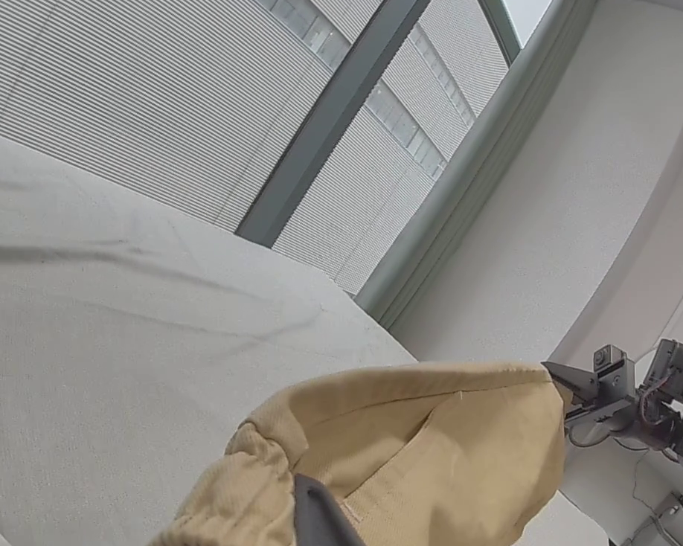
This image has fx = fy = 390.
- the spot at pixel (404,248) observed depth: 75.5 inches
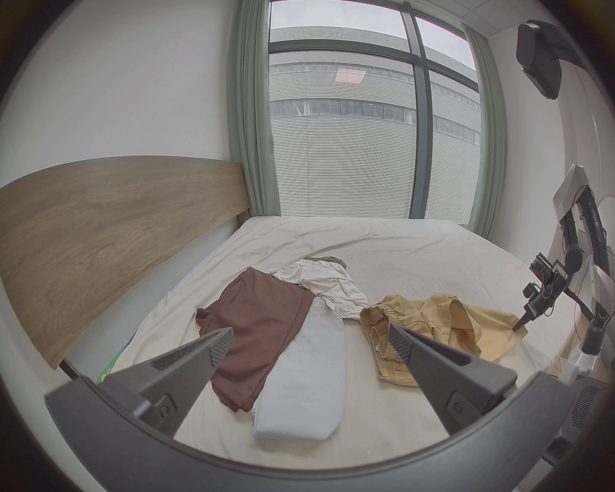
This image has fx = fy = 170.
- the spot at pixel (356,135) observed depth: 49.6 inches
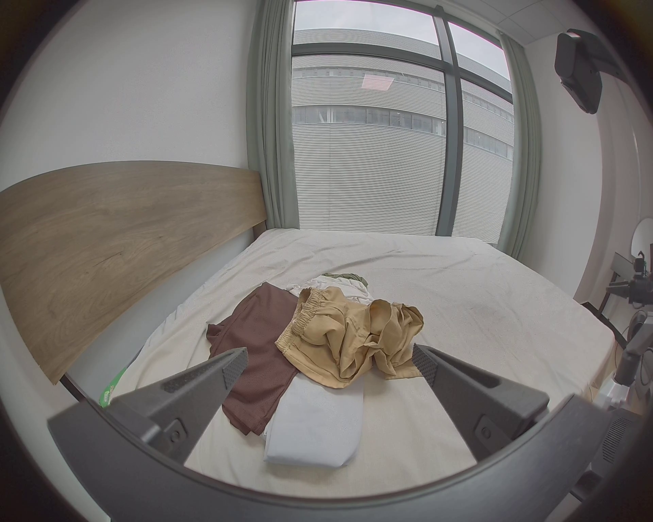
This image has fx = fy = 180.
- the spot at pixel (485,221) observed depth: 53.7 inches
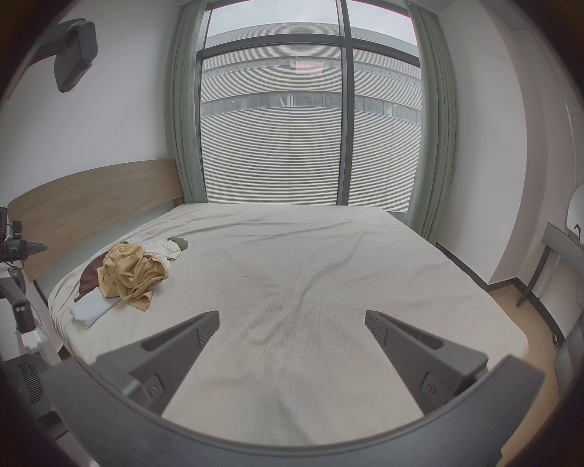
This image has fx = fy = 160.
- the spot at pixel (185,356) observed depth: 2.1 inches
